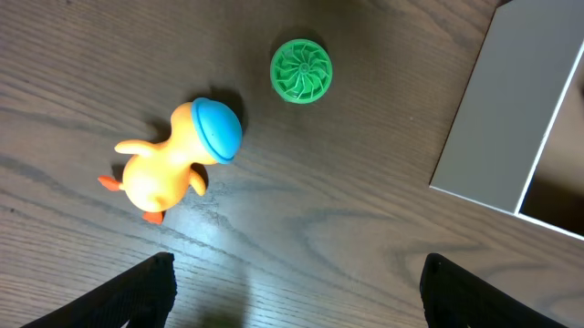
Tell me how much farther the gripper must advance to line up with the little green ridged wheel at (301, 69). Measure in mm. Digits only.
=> 177
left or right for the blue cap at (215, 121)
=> left
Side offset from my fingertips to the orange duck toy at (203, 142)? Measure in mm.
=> 64 left
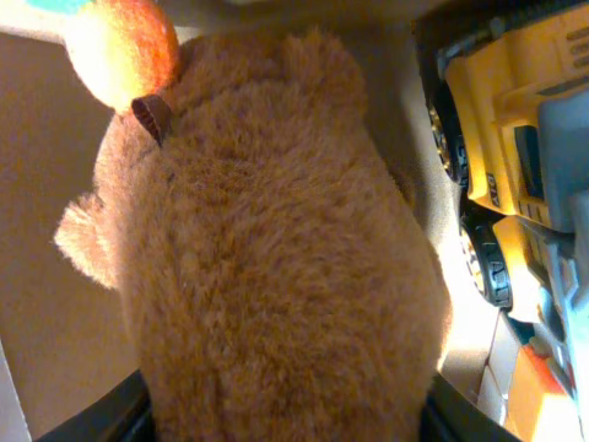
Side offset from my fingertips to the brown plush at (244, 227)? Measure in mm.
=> 8 left
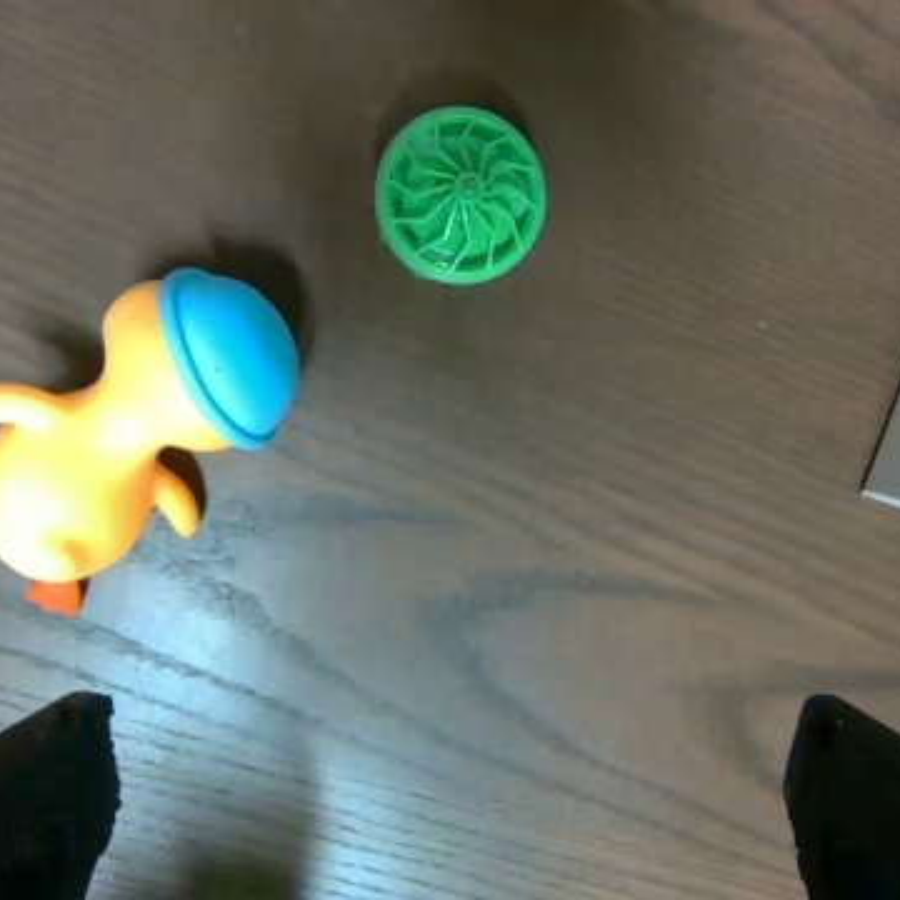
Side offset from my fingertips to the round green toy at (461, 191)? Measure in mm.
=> 7 right
